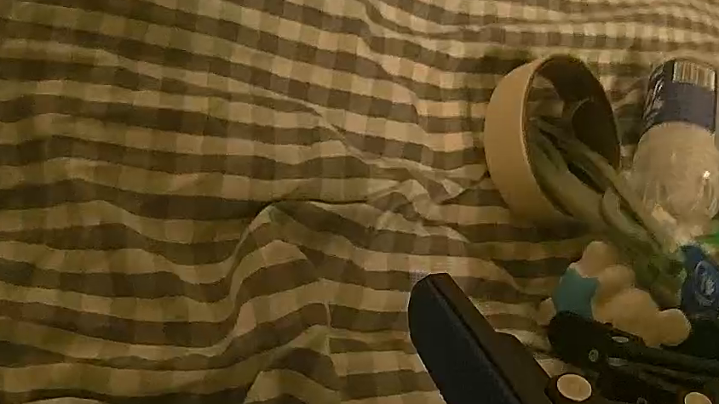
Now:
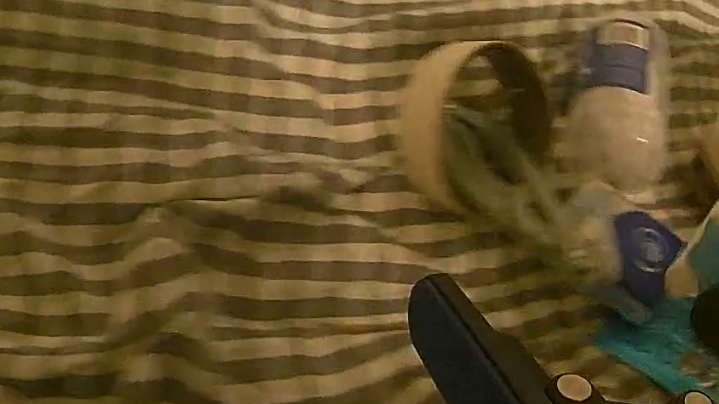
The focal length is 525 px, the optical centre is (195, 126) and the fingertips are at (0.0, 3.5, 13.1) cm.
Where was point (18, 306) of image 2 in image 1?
[104, 309]
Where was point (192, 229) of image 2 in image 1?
[301, 231]
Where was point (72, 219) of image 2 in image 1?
[171, 212]
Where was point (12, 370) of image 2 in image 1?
[104, 384]
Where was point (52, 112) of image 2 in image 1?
[148, 90]
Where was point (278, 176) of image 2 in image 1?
[386, 182]
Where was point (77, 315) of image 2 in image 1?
[182, 324]
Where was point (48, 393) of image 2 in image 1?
out of view
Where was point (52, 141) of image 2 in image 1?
[146, 123]
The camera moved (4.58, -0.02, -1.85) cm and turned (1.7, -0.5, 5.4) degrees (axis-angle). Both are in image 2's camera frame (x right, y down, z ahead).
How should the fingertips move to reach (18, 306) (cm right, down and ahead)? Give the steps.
Same point in image 1: (104, 309)
Lens distortion: too large to triangulate
Estimated depth ≈ 18.5 cm
Right of the camera ≈ -6.8 cm
Down from the camera ≈ 6.9 cm
From the fingertips = (right, down, depth) − fingertips = (-6.8, 6.9, 18.5) − (0.0, 3.5, 13.1) = (-6.8, 3.4, 5.4) cm
If I closed now, would that point be between the fingertips? no
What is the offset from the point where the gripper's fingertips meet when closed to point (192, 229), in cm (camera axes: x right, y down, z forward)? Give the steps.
Same point in image 1: (301, 231)
Lens distortion: small
Corrected for the turn = (301, 231) rotated by (-1.7, 0.5, -5.4) degrees = (317, 237)
Shift in x = 317 − 192 = 125 px
Pixels from centre = 317 − 195 = 122 px
Depth = (focal length × move right − pixels from centre × move ahead) ÷ shift = (525 × 4.58 − 122 × (-1.85)) ÷ 125 = (2404.5 − (-225.7)) ÷ 125 = 2630.2 ÷ 125 = 21.0 cm
Right of the camera = (x − centre x) × depth ÷ focal length = (192 − 195) × 21.0 ÷ 525 = -0.1 cm
Down from the camera = (y − centre y) × depth ÷ focal length = (229 − 126) × 21.0 ÷ 525 = 4.1 cm
From the fingertips = (right, down, depth) − fingertips = (-0.1, 4.1, 21.0) − (0.0, 3.5, 13.1) = (-0.1, 0.6, 7.9) cm
If I closed now, would that point be between the fingertips? no
